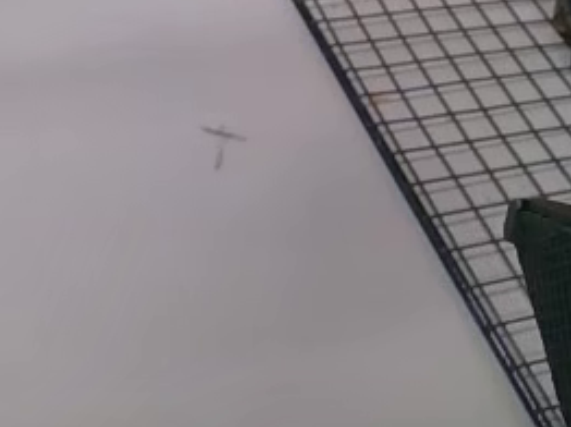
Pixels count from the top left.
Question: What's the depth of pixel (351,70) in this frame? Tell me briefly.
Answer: Pixel (351,70) sits 299 millimetres from the camera.

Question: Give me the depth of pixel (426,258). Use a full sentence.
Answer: From the viewpoint of this photo, pixel (426,258) is 256 millimetres away.

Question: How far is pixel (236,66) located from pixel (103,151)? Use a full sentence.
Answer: A straight line from pixel (236,66) to pixel (103,151) would be 60 millimetres long.

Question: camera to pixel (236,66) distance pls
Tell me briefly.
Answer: The distance from the camera to pixel (236,66) is 288 millimetres.

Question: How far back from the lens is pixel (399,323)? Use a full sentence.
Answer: Judging by eye, pixel (399,323) is 241 millimetres from the camera.

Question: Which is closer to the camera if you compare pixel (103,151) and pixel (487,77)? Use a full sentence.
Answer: In this photo, of pixel (103,151) and pixel (487,77), the one closer to the camera is pixel (103,151).

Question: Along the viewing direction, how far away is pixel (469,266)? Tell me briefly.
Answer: The camera is separated from pixel (469,266) by 258 millimetres.

